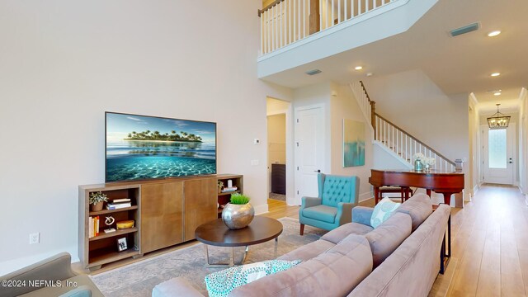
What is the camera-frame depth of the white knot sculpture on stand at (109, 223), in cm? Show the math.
Edges: (109, 215), (110, 232)
True size parallel to the image plane ≈ 20.8 cm
Size in the image = √((110 − 109)² + (232 − 215)²) = 17 px
Focal length ≈ 250 px
Distance from the camera = focal length × true size ÷ size in the image = 250 × 20.8 ÷ 17 = 305.9 cm
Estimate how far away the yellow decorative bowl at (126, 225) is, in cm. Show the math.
Edges: (116, 226), (134, 223)
True size parallel to the image plane ≈ 22.9 cm
Size in the image = √((134 − 116)² + (226 − 223)²) = 18 px
Distance from the camera = focal length × true size ÷ size in the image = 250 × 22.9 ÷ 18 = 318.1 cm
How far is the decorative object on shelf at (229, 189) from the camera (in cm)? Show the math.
Edges: (221, 191), (237, 189)
True size parallel to the image plane ≈ 27.4 cm
Size in the image = √((237 − 221)² + (191 − 189)²) = 16 px
Distance from the camera = focal length × true size ÷ size in the image = 250 × 27.4 ÷ 16 = 428.1 cm
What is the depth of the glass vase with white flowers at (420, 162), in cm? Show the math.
Edges: (418, 152), (419, 172)
True size parallel to the image plane ≈ 39.1 cm
Size in the image = √((419 − 418)² + (172 − 152)²) = 20 px
Distance from the camera = focal length × true size ÷ size in the image = 250 × 39.1 ÷ 20 = 488.8 cm
